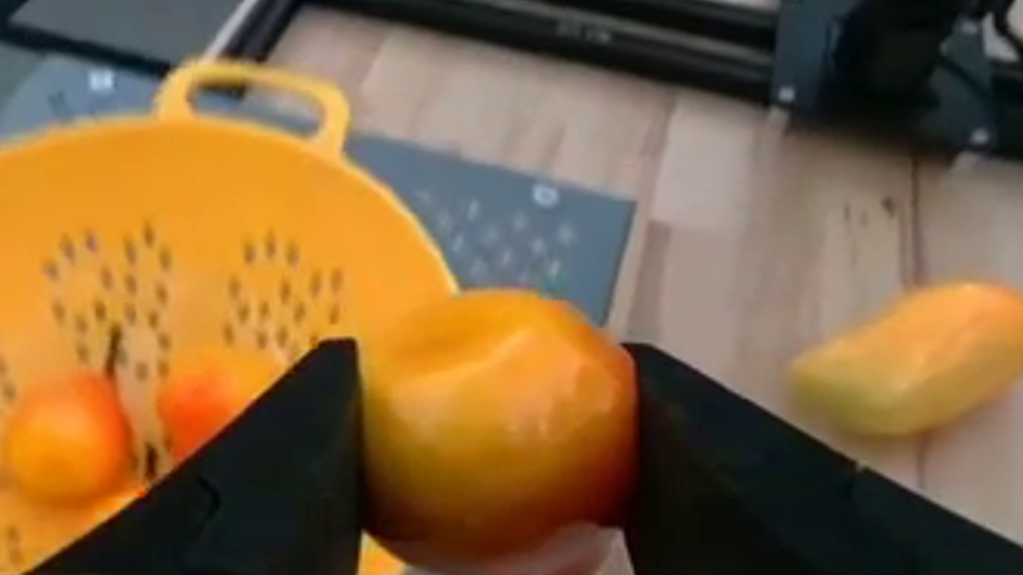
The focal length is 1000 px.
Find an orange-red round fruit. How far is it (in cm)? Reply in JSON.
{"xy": [492, 425], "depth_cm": 8.3}
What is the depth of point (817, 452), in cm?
7.7
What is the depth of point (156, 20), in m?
2.005
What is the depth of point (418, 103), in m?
0.598
